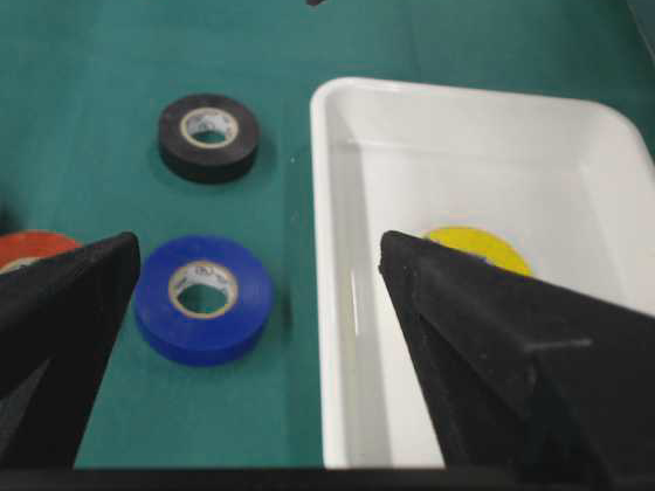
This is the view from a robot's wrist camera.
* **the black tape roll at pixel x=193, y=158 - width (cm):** 6.2
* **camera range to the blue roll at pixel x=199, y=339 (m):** 0.384
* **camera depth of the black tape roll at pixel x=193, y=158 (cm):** 46.3
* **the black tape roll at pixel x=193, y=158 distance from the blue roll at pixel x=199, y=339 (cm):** 12.7
